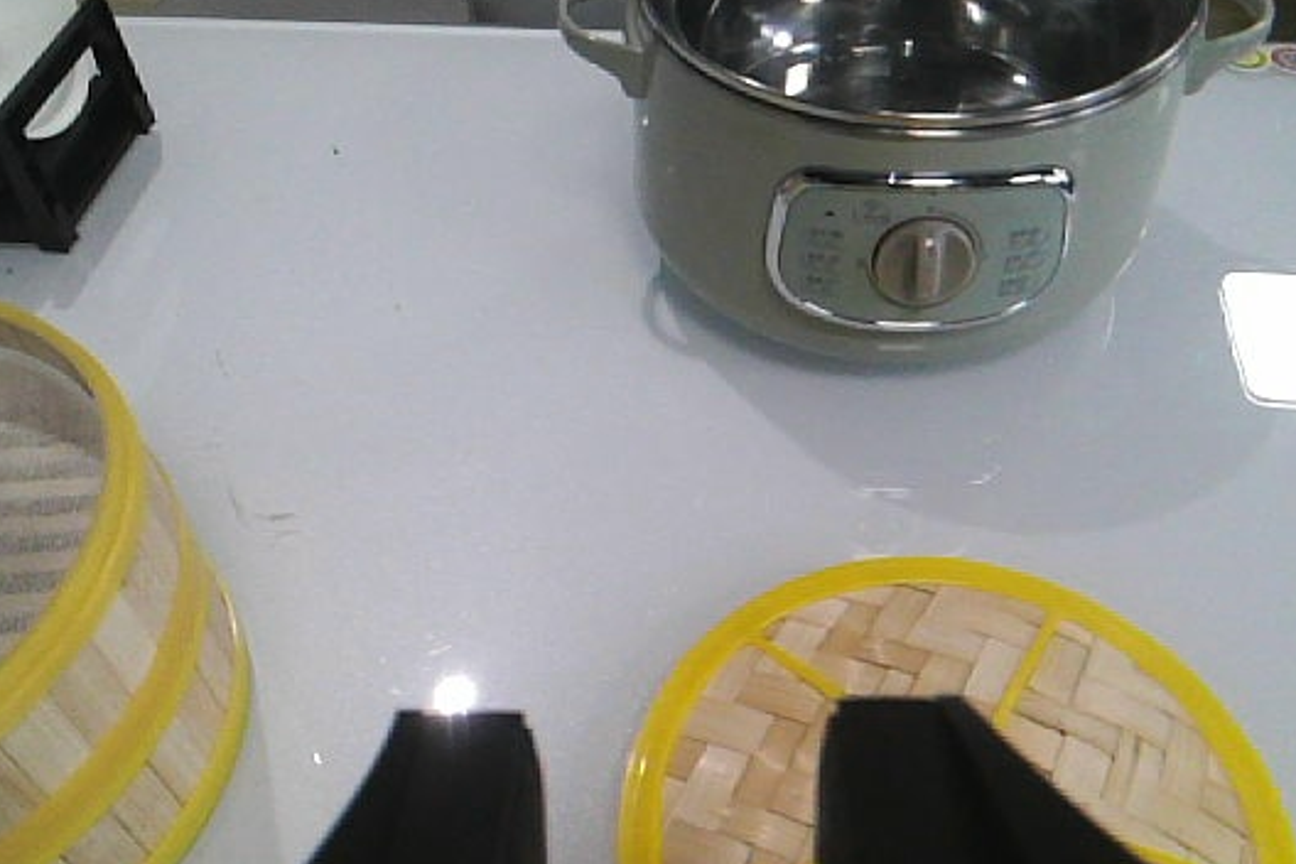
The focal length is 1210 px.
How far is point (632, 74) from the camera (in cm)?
52.5
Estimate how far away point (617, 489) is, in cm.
52.3
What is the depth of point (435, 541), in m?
0.506
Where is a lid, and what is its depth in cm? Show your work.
Position in the image: (1041, 13)
Edges: (646, 15), (1201, 15)
Size in pixels = 1201 - 646 = 555 px
Physical size ≈ 22.1 cm
Distance from the camera = focal length · physical size / size in pixels = 1210 · 22.1 / 555 = 48.2 cm
